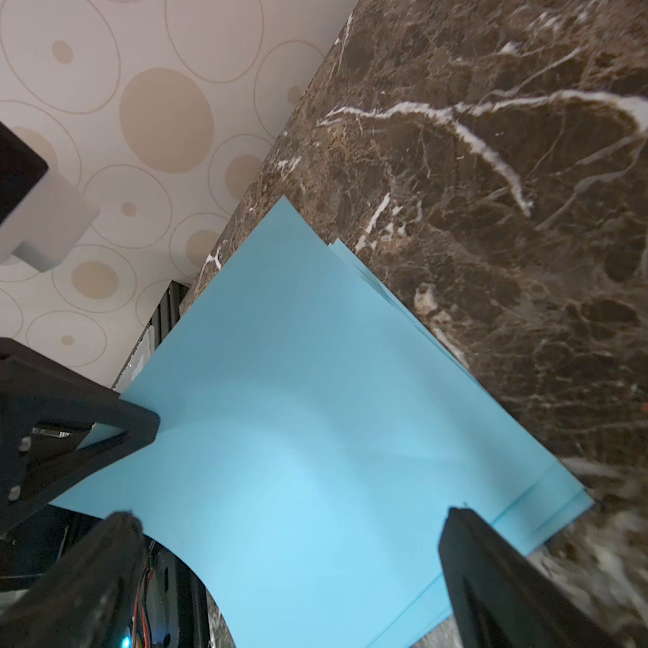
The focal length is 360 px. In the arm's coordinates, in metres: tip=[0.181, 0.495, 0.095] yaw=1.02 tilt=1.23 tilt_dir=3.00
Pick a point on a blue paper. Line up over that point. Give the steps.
Blue paper: pixel (331, 430)
Spot straight below the gripper: (449, 545)
Gap right in the image ≈ -0.054 m
Gap up in the image ≈ 0.053 m
Image right, in the arm's axes = (cos(yaw), sin(yaw)) = (cos(1.02), sin(1.02)) = (0.523, 0.852)
Image up, in the arm's axes = (-sin(yaw), cos(yaw)) = (-0.852, 0.523)
Move = gap right × image right + gap up × image up = -0.054 × (0.523, 0.852) + 0.053 × (-0.852, 0.523) = (-0.073, -0.018) m
Goal = tip + move = (0.181, 0.495) + (-0.073, -0.018) = (0.108, 0.477) m
Length of the move = √((-0.073)² + (-0.018)²) = 0.075 m
Lined up before the move (within 0.02 m)? 0.075 ≥ 0.02, so no
